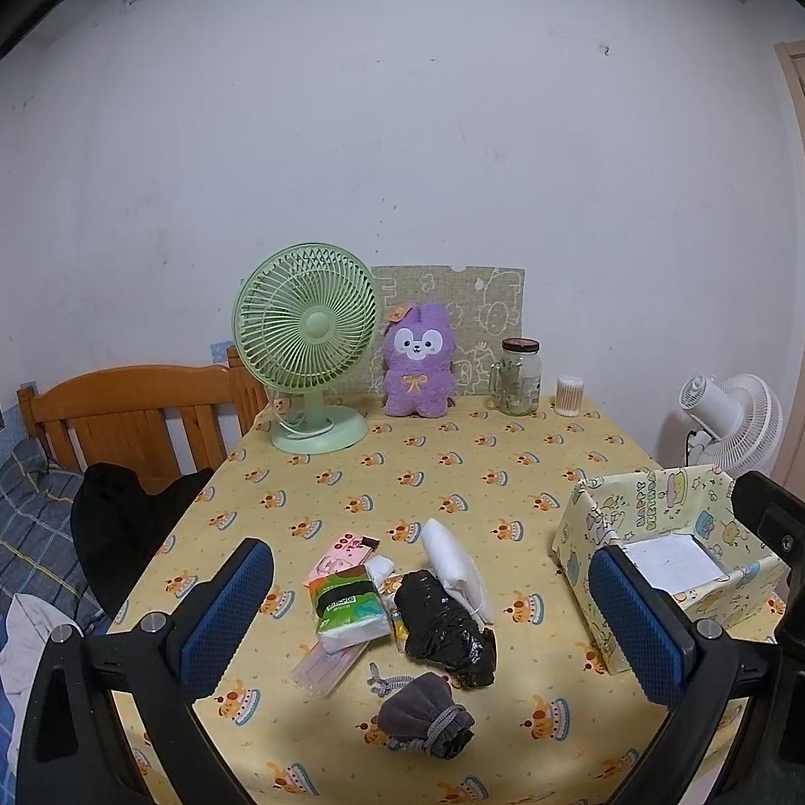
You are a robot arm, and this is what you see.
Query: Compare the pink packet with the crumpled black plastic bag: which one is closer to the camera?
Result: The crumpled black plastic bag is closer.
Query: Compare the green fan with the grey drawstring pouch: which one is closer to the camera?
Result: The grey drawstring pouch is closer.
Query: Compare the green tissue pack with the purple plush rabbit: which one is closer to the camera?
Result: The green tissue pack is closer.
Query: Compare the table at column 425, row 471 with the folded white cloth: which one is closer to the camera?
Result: The folded white cloth is closer.
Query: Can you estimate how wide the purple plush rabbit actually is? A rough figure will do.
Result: Around 13 centimeters across.
